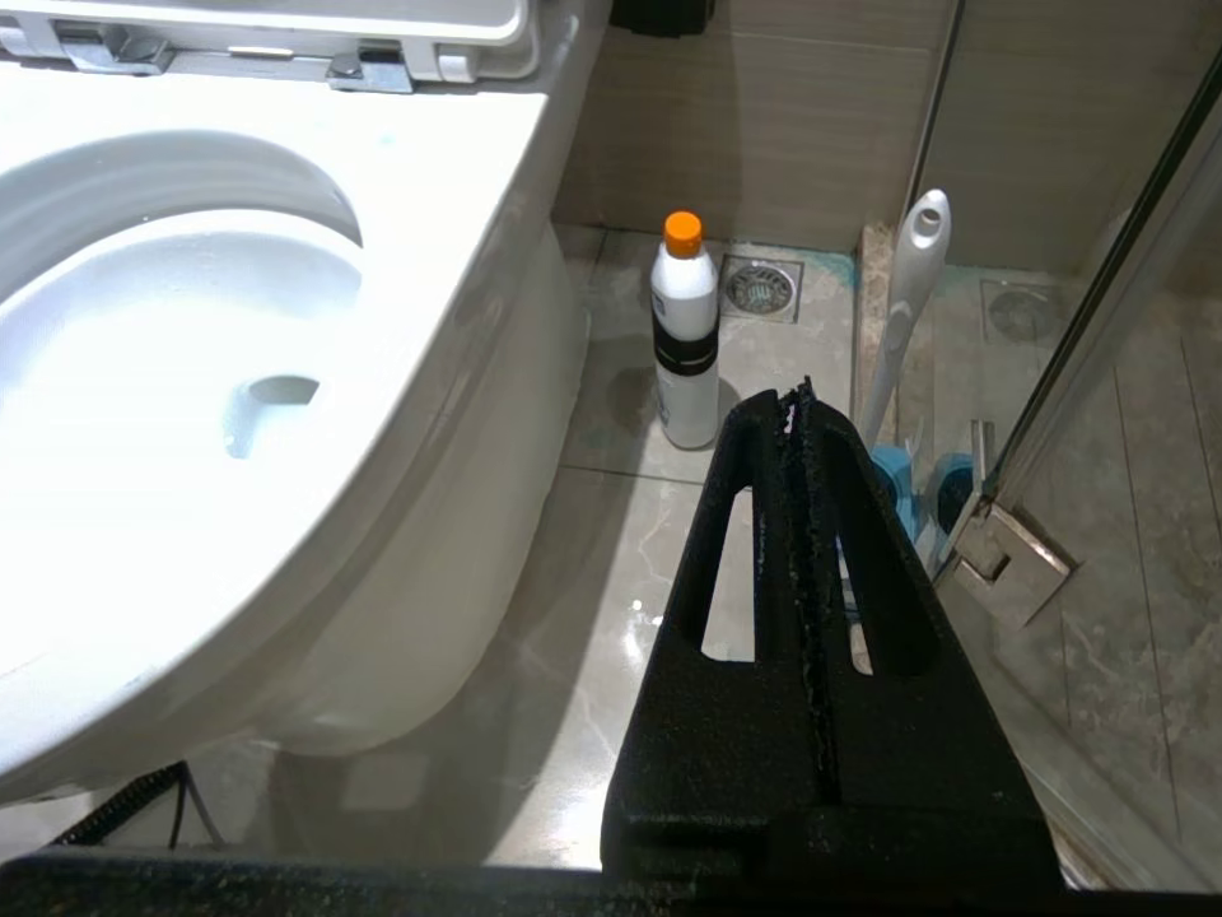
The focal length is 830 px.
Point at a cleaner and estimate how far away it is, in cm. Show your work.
Location: (685, 333)
Opposite edges: (651, 332), (719, 328)
Size in the image = sqrt((719 - 651)^2 + (332 - 328)^2) = 68 px
True size ≈ 6.2 cm
Distance = focal length * true size / size in the image = 830 * 6.2 / 68 = 75.7 cm
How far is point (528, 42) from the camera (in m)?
0.539
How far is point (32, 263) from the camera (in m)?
0.557
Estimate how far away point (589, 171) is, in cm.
100.6
